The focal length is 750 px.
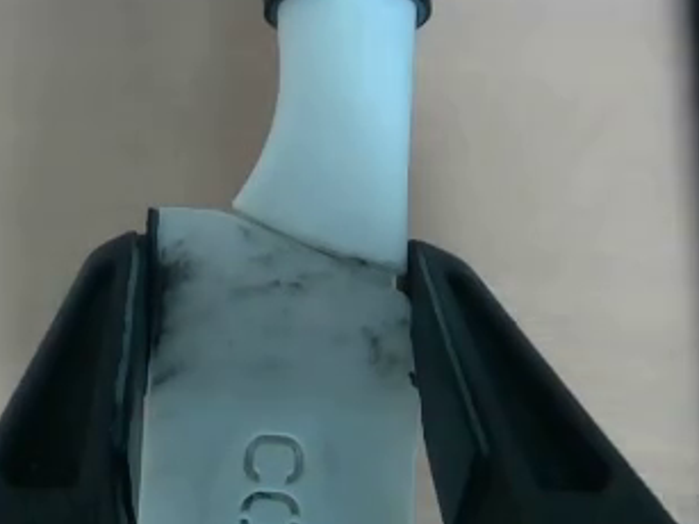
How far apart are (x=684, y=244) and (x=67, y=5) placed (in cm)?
16.1

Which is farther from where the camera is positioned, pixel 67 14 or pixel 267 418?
pixel 67 14

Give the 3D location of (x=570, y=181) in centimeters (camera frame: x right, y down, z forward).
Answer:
(5.1, -1.9, 18.7)

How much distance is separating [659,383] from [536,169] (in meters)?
0.055

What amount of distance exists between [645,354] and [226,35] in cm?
12.4

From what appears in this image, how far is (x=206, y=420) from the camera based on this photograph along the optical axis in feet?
0.385

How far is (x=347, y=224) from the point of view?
124 millimetres

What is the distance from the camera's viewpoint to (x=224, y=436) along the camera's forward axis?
11.8 centimetres

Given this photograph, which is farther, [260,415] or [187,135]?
[187,135]

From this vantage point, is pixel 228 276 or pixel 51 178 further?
pixel 51 178

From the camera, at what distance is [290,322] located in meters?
0.123

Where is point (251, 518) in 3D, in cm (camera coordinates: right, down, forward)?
(-1.6, 4.1, 11.8)

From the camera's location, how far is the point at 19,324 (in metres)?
0.160

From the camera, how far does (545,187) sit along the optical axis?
185 mm

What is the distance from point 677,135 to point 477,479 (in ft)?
0.426

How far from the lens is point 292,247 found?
4.89 inches

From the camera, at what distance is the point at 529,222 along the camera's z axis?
182 millimetres

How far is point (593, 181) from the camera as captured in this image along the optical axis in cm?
18.7

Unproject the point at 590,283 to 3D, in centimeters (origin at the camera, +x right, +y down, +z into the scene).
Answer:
(5.4, 0.5, 18.0)

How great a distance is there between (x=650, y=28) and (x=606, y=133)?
0.103ft

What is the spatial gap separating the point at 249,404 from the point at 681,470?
10.3 cm
